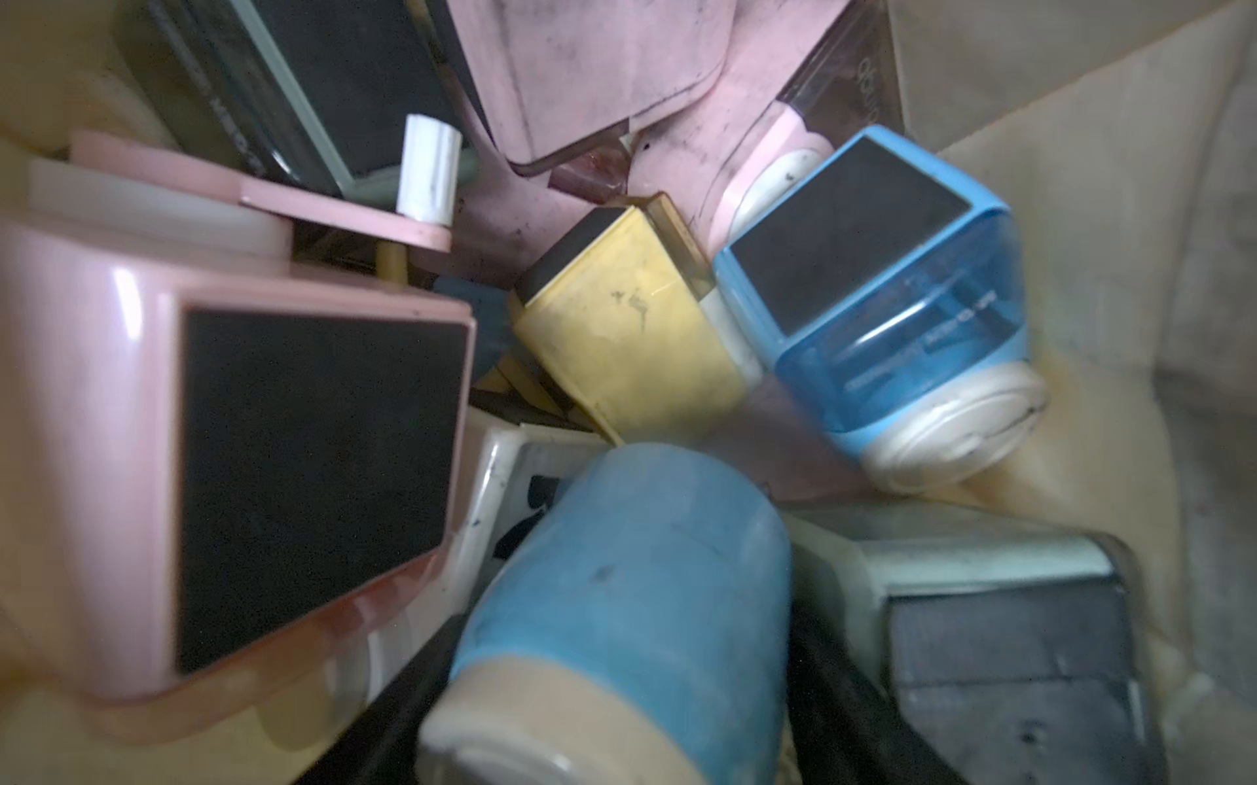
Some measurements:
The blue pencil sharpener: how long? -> 8.3cm
